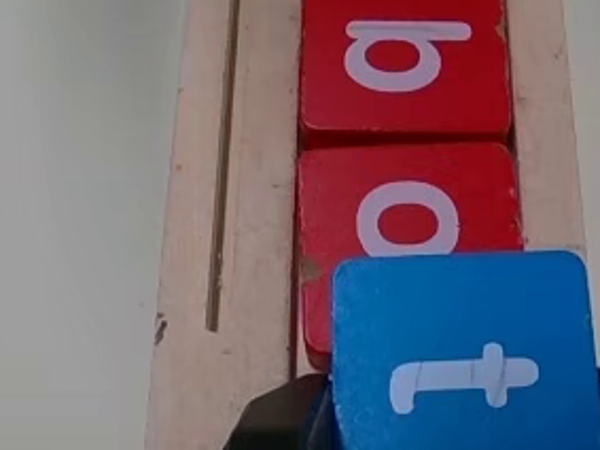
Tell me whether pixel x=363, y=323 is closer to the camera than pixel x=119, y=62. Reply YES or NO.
YES

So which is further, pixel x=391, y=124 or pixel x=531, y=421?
When pixel x=391, y=124 and pixel x=531, y=421 are compared by camera distance, the farther is pixel x=391, y=124.

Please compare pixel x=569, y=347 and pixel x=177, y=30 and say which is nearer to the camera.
For pixel x=569, y=347 versus pixel x=177, y=30, closer to the camera is pixel x=569, y=347.

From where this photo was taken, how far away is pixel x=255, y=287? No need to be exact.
Pixel x=255, y=287 is at a depth of 11 centimetres.

